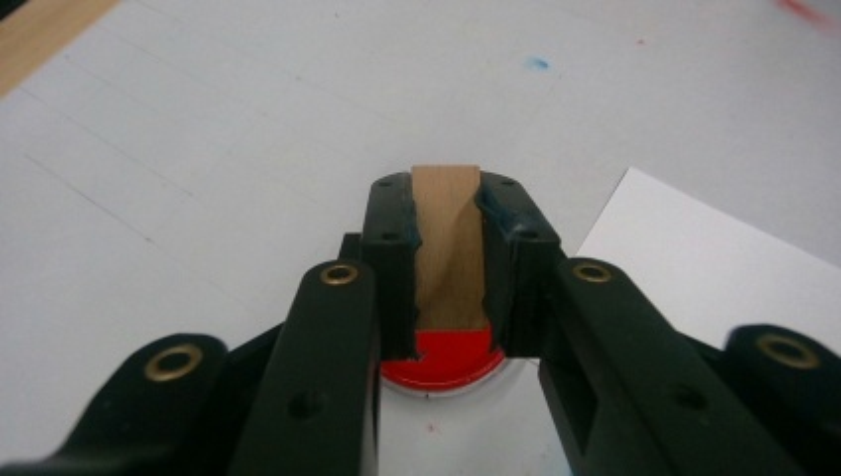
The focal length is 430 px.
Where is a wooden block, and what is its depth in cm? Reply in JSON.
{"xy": [445, 185], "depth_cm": 10.6}
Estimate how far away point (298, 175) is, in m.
0.222
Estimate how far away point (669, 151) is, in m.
0.212
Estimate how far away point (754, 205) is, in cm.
19.8
